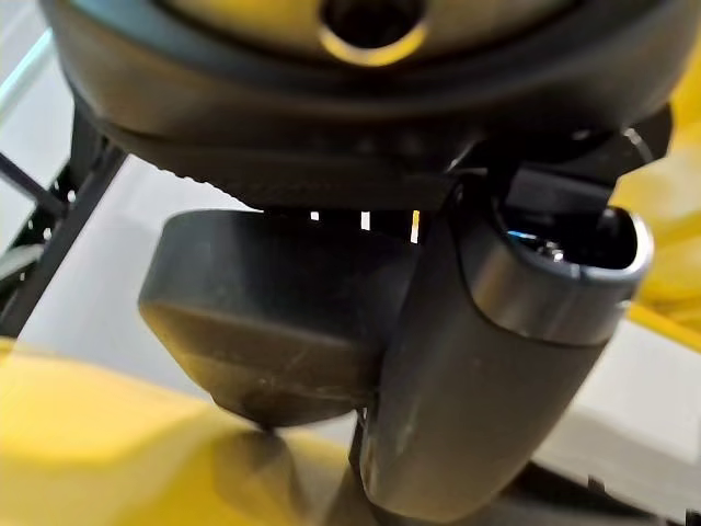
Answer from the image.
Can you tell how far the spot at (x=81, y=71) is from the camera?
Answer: About 5 centimeters.
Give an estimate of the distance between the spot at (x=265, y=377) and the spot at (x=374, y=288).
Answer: Straight line: 4 centimeters.
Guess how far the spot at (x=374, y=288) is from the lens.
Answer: Depth: 8 centimeters.
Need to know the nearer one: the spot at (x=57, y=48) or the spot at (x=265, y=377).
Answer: The spot at (x=57, y=48) is the nearer one.
